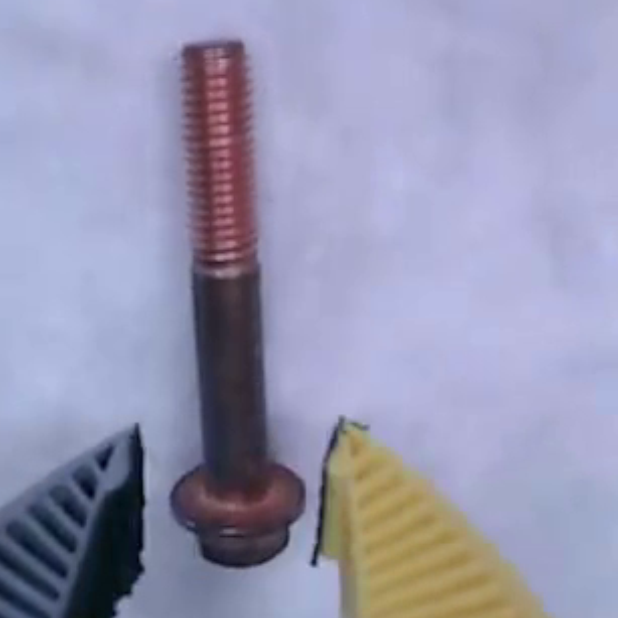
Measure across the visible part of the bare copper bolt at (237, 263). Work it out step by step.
True size ≈ 7.8 cm
Edge pixels: (237, 41), (237, 566)
Apparent size = 566 - 41 = 525 px
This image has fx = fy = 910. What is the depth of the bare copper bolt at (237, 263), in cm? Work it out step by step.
Distance from the camera = focal length × true size / apparent size = 910 × 7.8 / 525 = 13.5 cm
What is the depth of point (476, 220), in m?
0.130
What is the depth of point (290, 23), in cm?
12.0
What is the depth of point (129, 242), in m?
0.134
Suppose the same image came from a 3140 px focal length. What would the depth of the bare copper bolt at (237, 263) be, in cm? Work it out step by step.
Distance from the camera = focal length × true size / apparent size = 3140 × 7.8 / 525 = 46.7 cm
